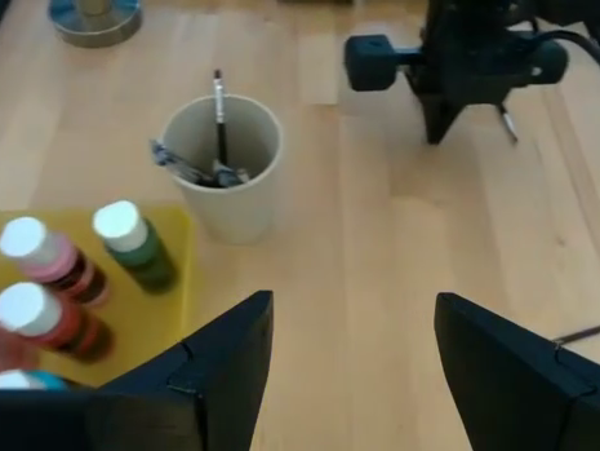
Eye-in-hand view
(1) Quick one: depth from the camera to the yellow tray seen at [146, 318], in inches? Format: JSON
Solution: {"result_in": 13.1}
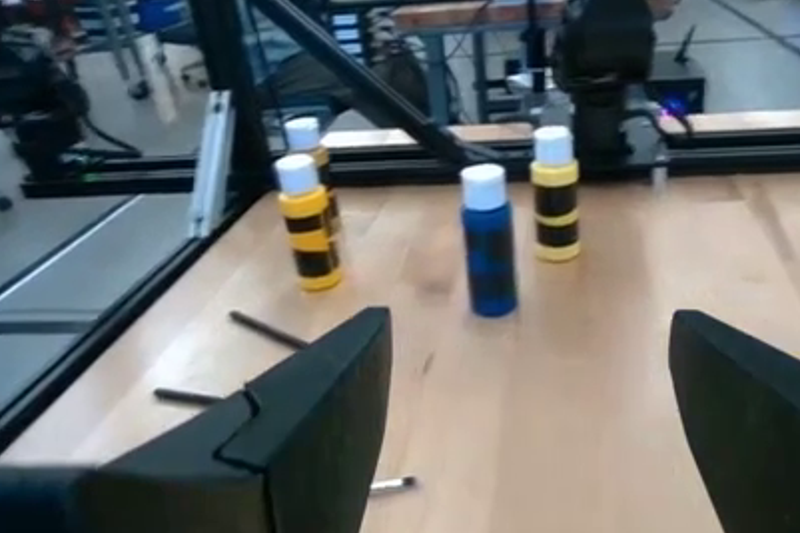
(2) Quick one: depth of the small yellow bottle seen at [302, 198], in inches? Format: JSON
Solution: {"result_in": 18.3}
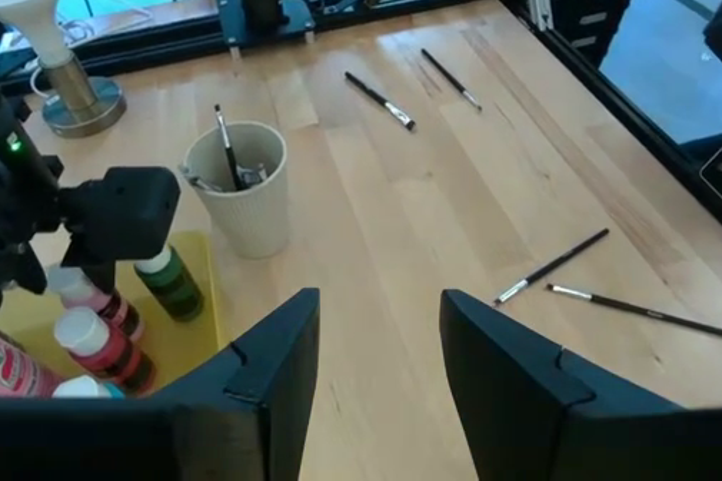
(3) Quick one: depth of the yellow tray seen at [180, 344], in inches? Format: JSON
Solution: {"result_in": 15.4}
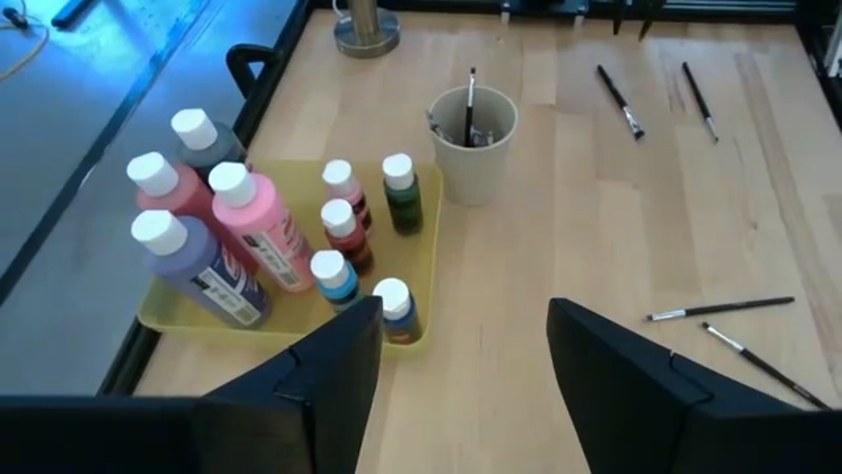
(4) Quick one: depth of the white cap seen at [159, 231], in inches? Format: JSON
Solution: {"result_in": 11.4}
